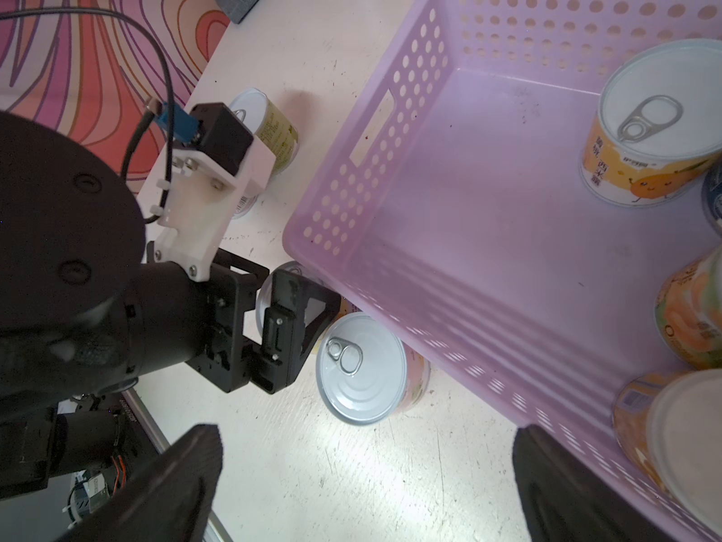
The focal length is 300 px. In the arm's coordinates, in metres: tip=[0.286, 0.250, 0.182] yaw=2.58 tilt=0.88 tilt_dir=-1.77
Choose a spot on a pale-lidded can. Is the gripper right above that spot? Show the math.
Pale-lidded can: pixel (686, 98)
Where the gripper would land: (457, 407)
Gap right in the picture ≈ 0.159 m
Gap up in the picture ≈ 0.168 m
Picture right, in the arm's axes = (cos(yaw), sin(yaw)) = (cos(2.58), sin(2.58)) = (-0.846, 0.533)
Picture up, in the arm's axes = (-sin(yaw), cos(yaw)) = (-0.533, -0.846)
Move = gap right · picture right + gap up · picture up = 0.159 · (-0.846, 0.533) + 0.168 · (-0.533, -0.846) = (-0.224, -0.057) m
Target = tip + move = (0.286, 0.250) + (-0.224, -0.057) = (0.062, 0.193) m
Distance to move = √((-0.224)² + (-0.057)²) = 0.231 m
Lined up (within 0.02 m)? 0.231 ≥ 0.02, so no
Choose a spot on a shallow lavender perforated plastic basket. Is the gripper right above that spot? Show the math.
Shallow lavender perforated plastic basket: pixel (460, 234)
Where the gripper would land: (457, 407)
Gap right in the picture ≈ 0.015 m
Gap up in the picture ≈ 0.139 m
Picture right, in the arm's axes = (cos(yaw), sin(yaw)) = (cos(2.58), sin(2.58)) = (-0.846, 0.533)
Picture up, in the arm's axes = (-sin(yaw), cos(yaw)) = (-0.533, -0.846)
Move = gap right · picture right + gap up · picture up = 0.015 · (-0.846, 0.533) + 0.139 · (-0.533, -0.846) = (-0.087, -0.110) m
Target = tip + move = (0.286, 0.250) + (-0.087, -0.110) = (0.199, 0.140) m
Distance to move = √((-0.087)² + (-0.110)²) = 0.140 m
Lined up (within 0.02 m)? 0.140 ≥ 0.02, so no
